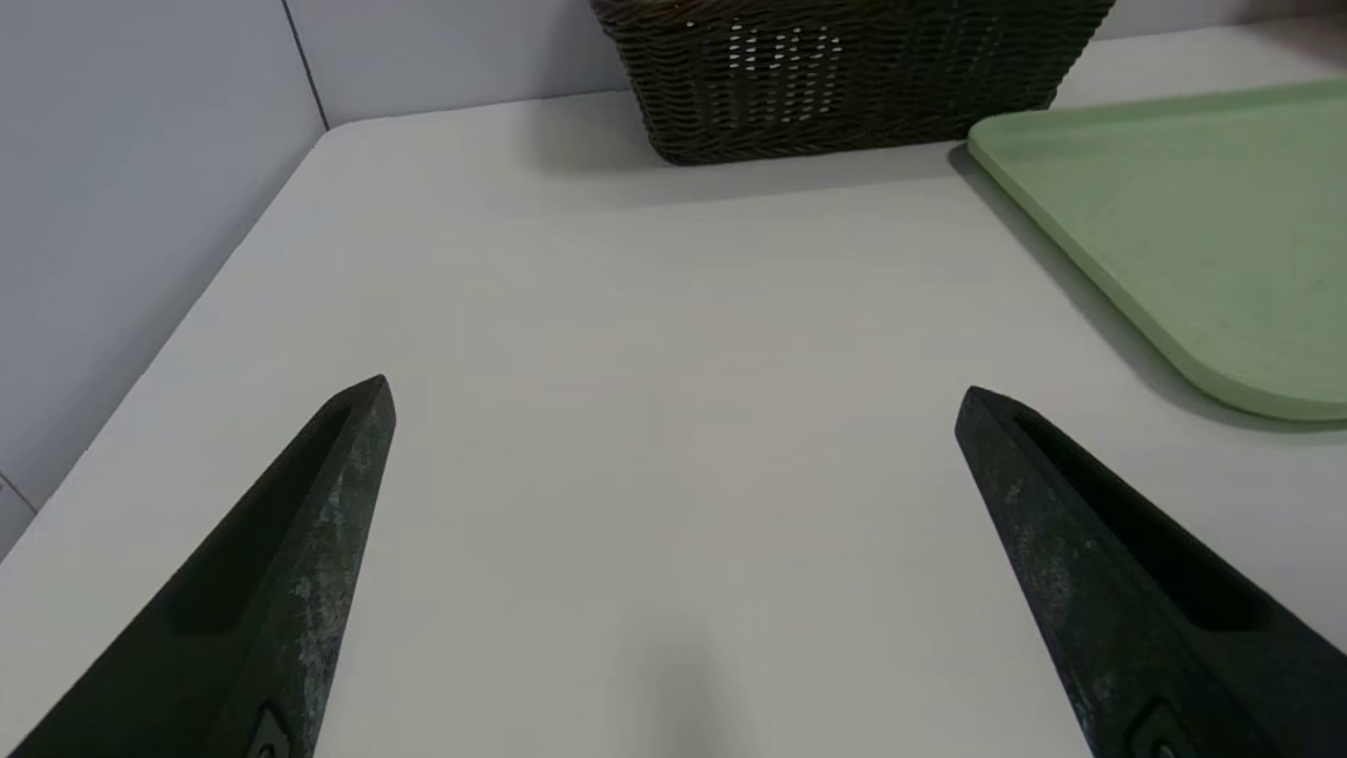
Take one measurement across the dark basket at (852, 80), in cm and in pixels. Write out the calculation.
Actual span ~ 24.2 cm
Edges: (631, 81), (1061, 81)
Span in the image = 1061 - 631 = 430 px
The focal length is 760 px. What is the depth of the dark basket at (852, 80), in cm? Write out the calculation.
Distance from the camera = focal length * actual span / span in the image = 760 * 24.2 / 430 = 42.8 cm
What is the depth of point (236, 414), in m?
0.315
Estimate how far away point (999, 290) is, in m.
0.325
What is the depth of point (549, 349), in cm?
32.7
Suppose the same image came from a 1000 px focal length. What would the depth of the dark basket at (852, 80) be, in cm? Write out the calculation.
Distance from the camera = focal length * actual span / span in the image = 1000 * 24.2 / 430 = 56.3 cm
